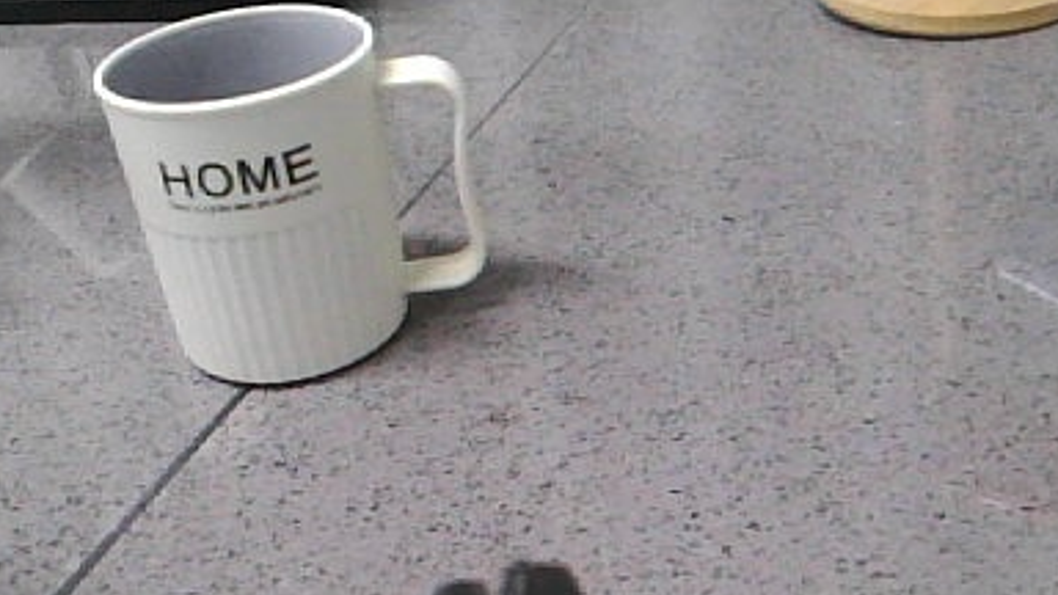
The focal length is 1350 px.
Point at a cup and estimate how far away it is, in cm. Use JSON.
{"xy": [243, 119], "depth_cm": 37.2}
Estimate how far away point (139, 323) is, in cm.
46.7
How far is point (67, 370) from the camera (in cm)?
44.7
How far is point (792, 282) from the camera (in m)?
0.439
